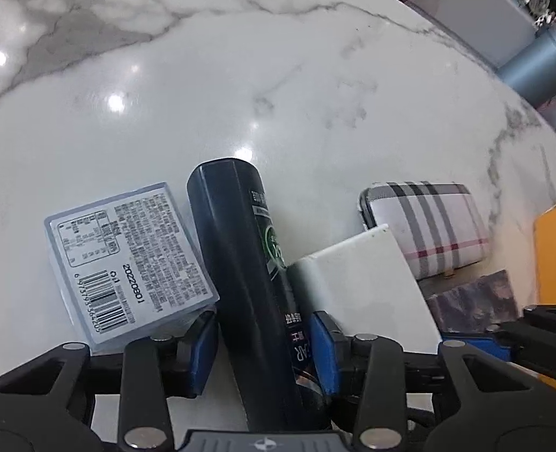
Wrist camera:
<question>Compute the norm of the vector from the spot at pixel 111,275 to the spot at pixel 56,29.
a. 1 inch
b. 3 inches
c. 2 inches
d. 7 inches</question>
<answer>d</answer>
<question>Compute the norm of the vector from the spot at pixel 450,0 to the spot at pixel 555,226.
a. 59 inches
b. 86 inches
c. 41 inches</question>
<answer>a</answer>
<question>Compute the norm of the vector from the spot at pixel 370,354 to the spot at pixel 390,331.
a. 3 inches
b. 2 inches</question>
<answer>a</answer>
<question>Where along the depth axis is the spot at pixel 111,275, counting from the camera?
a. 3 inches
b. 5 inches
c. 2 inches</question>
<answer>b</answer>
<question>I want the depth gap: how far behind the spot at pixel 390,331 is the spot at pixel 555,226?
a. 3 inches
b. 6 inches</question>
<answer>b</answer>
